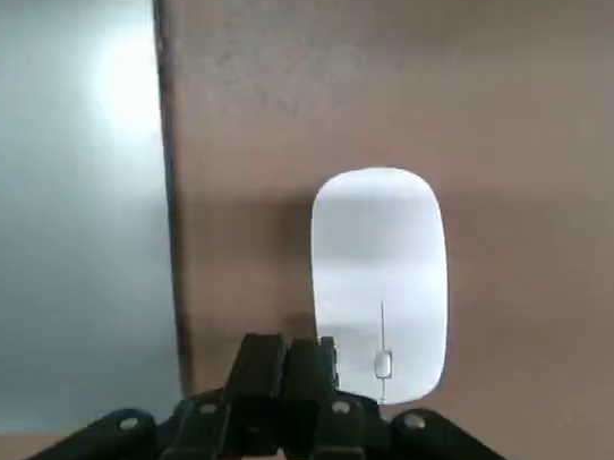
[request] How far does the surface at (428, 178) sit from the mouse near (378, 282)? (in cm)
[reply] 5.3 cm
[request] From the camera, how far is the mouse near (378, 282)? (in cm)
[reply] 19.3 cm
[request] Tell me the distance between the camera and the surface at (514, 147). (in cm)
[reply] 19.8 cm
